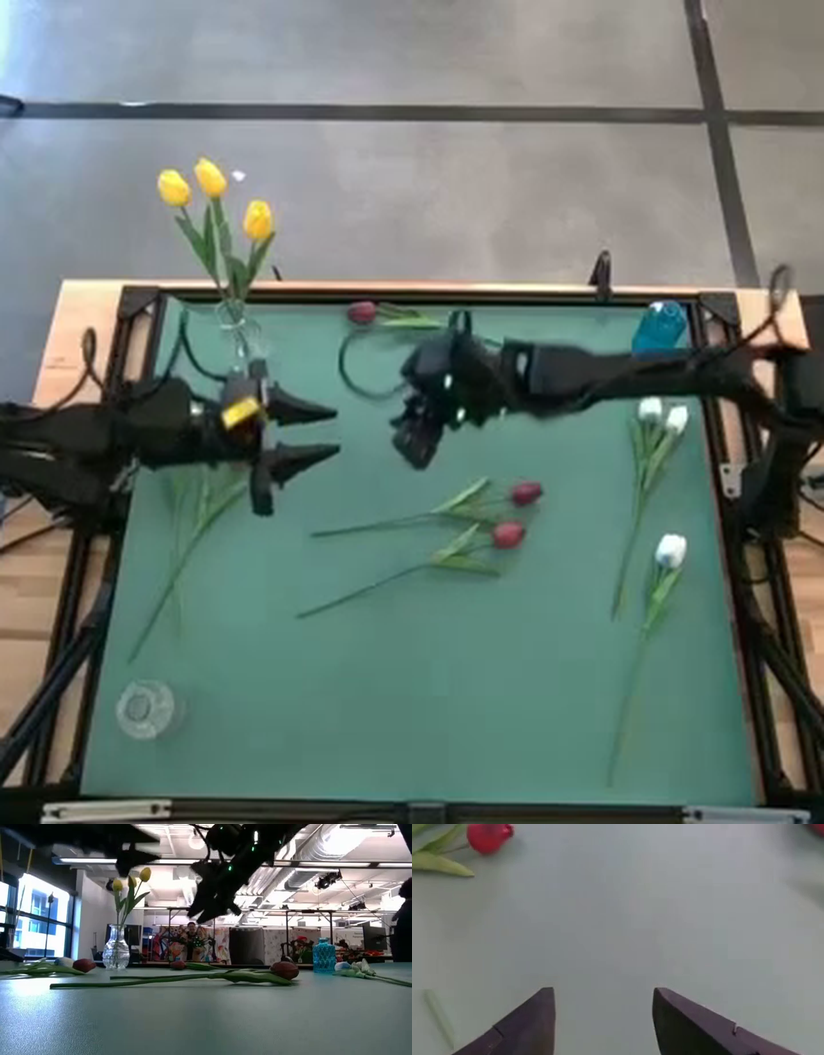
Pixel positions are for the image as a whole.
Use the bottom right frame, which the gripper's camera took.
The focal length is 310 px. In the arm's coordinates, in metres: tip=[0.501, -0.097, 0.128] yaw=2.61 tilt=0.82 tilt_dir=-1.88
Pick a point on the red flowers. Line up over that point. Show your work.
Red flowers: at (489, 833)
Where the gripper would land: (638, 1046)
Offset right in the image ≈ -0.125 m
Offset up in the image ≈ 0.199 m
Image right, in the arm's axes = (cos(yaw), sin(yaw)) = (cos(2.61), sin(2.61)) = (-0.862, 0.507)
Image up, in the arm's axes = (-sin(yaw), cos(yaw)) = (-0.507, -0.862)
Move = offset right · image right + offset up · image up = -0.125 · (-0.862, 0.507) + 0.199 · (-0.507, -0.862) = (0.007, -0.235) m
Goal = tip + move = (0.501, -0.097) + (0.007, -0.235) = (0.508, -0.332) m
Distance to move = √(0.007² + (-0.235)²) = 0.235 m
Already lined up (within 0.02 m)? 0.235 ≥ 0.02, so no
